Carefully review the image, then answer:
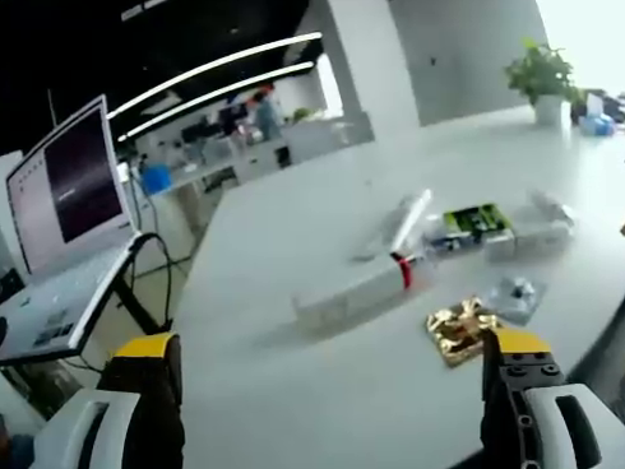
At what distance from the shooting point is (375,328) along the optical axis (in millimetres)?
258

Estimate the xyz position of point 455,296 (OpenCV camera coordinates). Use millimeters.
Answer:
(151, 67, 254)

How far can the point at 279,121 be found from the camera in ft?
12.577

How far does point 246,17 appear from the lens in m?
2.699

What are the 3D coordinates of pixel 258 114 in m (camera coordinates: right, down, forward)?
(-0.847, -1.840, 3.825)

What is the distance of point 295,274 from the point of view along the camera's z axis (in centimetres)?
39.4

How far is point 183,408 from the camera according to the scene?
0.710 feet

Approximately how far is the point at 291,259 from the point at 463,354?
0.305 metres

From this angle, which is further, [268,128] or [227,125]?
[227,125]

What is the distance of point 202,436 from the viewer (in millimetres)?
184

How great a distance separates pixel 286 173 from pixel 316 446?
1000 millimetres

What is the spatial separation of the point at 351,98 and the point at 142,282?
2905 millimetres

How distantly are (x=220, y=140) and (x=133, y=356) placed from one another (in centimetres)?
353.4

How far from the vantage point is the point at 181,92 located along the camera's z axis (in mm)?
4263

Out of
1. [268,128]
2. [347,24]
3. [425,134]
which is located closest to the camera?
[425,134]

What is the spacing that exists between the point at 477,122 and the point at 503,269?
1082mm

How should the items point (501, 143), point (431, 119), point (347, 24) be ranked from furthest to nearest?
1. point (431, 119)
2. point (347, 24)
3. point (501, 143)

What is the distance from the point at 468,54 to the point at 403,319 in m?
3.027

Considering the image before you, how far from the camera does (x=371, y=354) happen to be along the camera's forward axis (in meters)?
0.230

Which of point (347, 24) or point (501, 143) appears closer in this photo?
point (501, 143)

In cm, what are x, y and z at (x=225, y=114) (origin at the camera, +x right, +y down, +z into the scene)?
(-163.0, -219.5, 446.4)

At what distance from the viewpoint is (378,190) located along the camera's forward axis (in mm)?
594

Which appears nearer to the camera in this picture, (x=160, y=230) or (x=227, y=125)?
(x=160, y=230)
